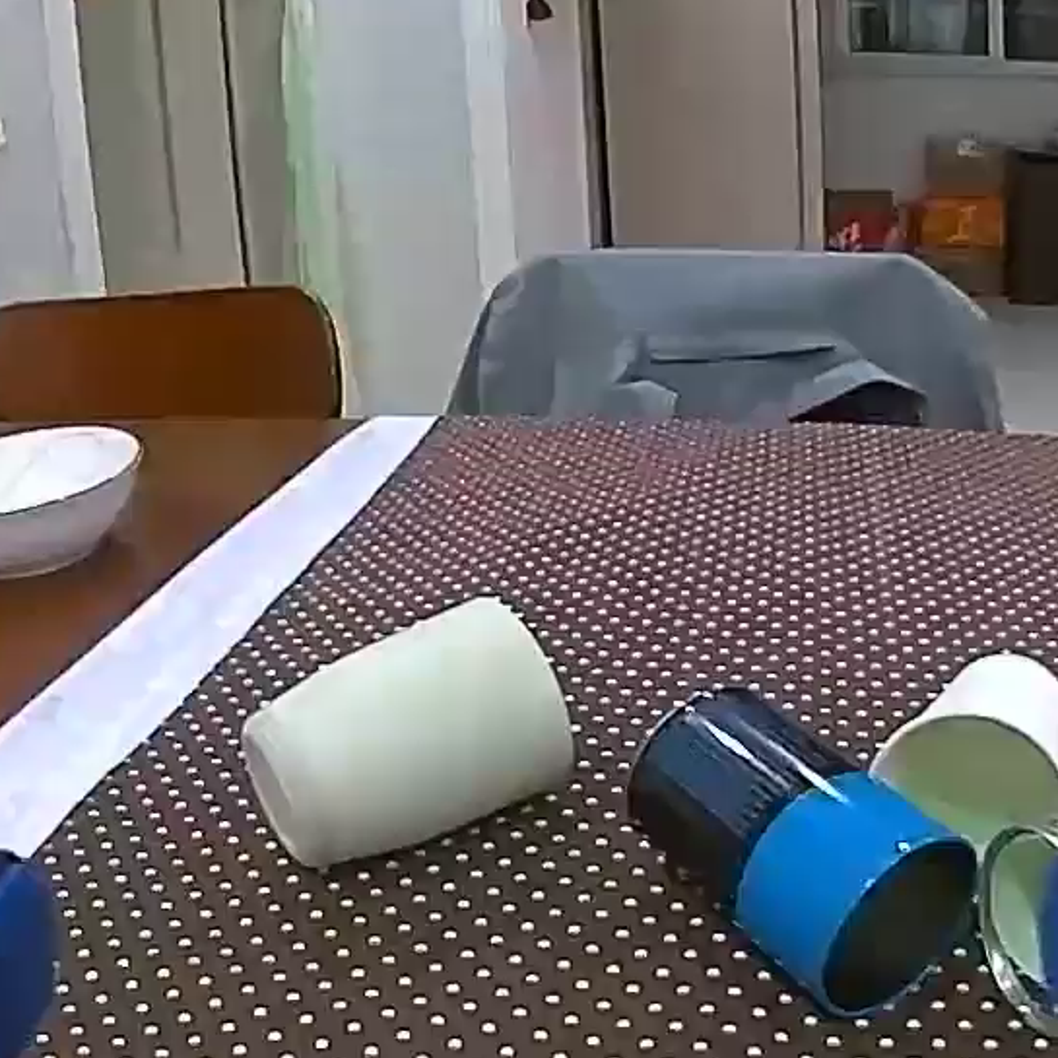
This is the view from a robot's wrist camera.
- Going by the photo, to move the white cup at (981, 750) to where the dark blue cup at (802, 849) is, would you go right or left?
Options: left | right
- left
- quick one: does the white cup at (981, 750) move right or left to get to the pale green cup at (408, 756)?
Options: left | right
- left
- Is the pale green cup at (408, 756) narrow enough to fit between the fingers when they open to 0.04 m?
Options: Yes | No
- No
